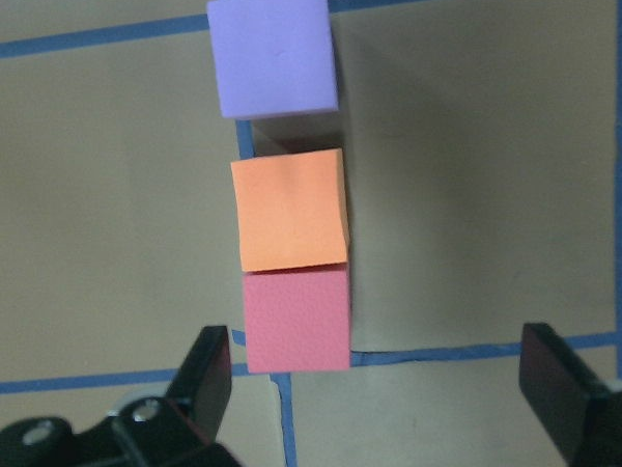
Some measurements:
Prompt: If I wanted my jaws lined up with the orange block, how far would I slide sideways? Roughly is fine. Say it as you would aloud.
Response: Left: four centimetres

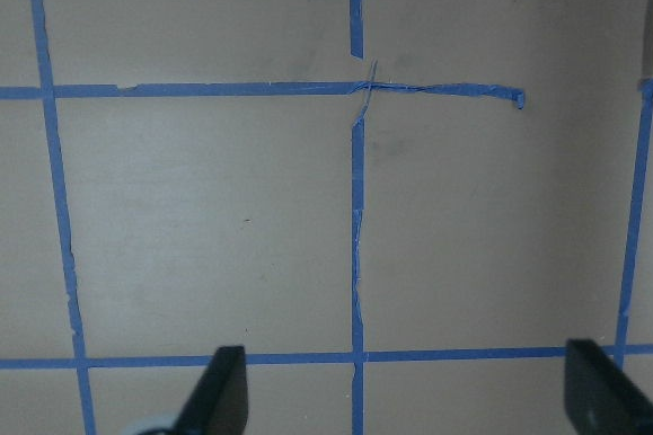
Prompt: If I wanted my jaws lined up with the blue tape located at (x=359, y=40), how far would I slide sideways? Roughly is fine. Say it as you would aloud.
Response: Left: two centimetres

